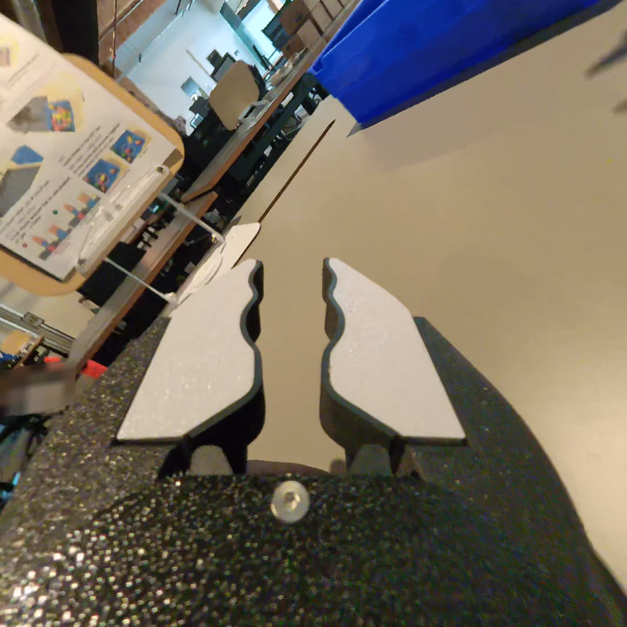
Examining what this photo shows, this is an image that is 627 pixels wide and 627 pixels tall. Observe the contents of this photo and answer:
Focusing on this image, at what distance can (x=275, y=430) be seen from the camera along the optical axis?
223 millimetres

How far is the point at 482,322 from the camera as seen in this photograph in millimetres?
168

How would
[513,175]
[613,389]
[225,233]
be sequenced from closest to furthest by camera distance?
[613,389] → [513,175] → [225,233]

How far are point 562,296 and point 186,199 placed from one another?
7.497ft

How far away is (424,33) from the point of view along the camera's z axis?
30.5cm

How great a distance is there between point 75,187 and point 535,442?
59.7 cm

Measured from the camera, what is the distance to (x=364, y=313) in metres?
0.099

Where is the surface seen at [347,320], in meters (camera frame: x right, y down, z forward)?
(0.010, 0.002, 0.096)

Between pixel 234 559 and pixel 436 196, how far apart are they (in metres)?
0.261

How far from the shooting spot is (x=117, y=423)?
0.064m

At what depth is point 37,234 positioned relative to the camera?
428 mm

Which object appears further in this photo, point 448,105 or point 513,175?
point 448,105

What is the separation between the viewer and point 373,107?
412mm

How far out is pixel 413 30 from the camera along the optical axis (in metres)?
0.305

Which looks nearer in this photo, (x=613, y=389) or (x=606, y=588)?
(x=606, y=588)

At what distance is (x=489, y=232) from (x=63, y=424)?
21.8 centimetres

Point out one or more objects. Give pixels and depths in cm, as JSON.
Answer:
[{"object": "blue bin", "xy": [465, 19], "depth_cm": 28.0}, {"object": "beige table", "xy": [486, 280], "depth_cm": 17.9}, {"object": "printed instruction sheet", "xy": [26, 132], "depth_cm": 41.3}]

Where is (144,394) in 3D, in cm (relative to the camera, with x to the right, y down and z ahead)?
(-3.9, 1.8, 7.0)
